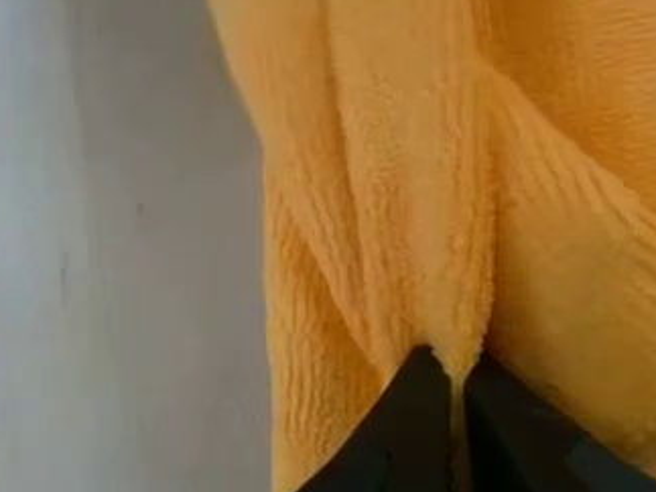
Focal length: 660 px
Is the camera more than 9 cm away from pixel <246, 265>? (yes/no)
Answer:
Yes
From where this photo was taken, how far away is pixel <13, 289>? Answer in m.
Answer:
0.161 m
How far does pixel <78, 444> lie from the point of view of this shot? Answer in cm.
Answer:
14.7 cm
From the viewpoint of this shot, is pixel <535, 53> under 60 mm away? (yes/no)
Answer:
No
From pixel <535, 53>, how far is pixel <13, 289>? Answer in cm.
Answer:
12.6 cm
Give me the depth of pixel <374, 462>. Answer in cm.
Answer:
6.6 cm
